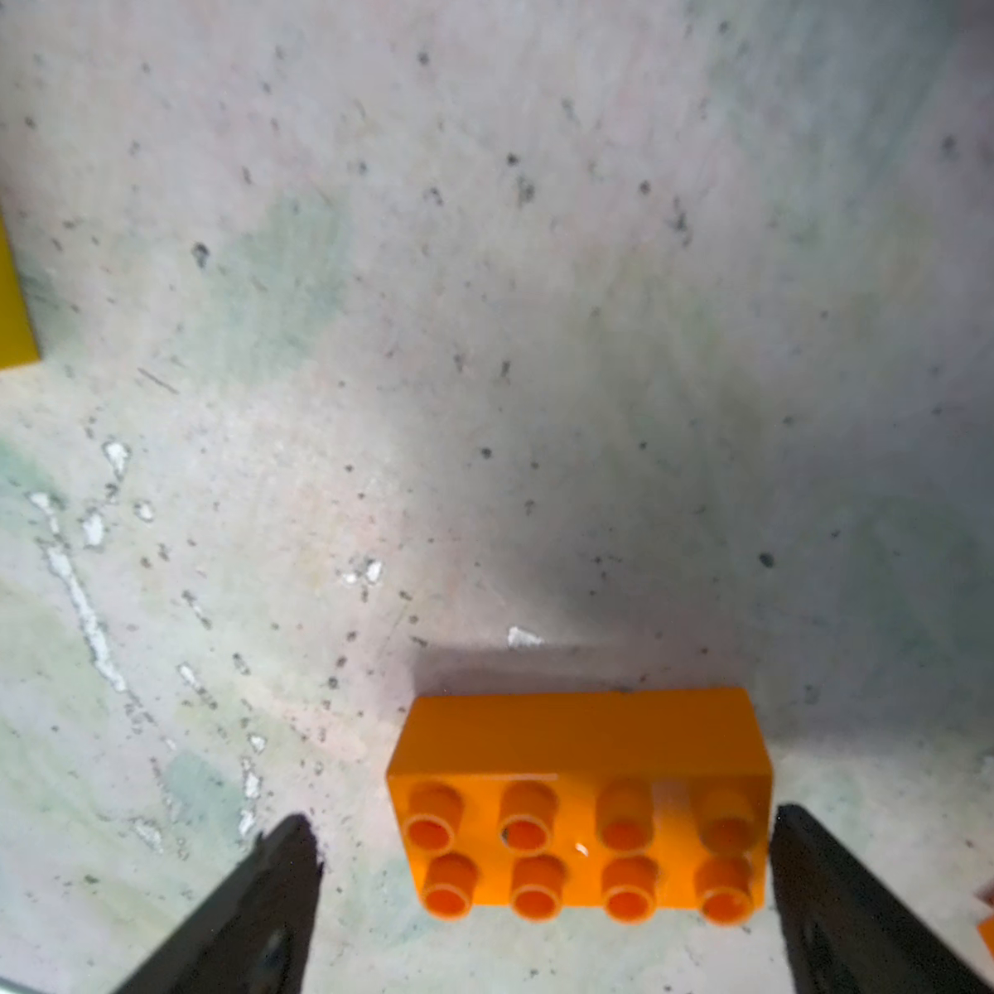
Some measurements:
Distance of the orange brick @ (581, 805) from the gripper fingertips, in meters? 0.010 m
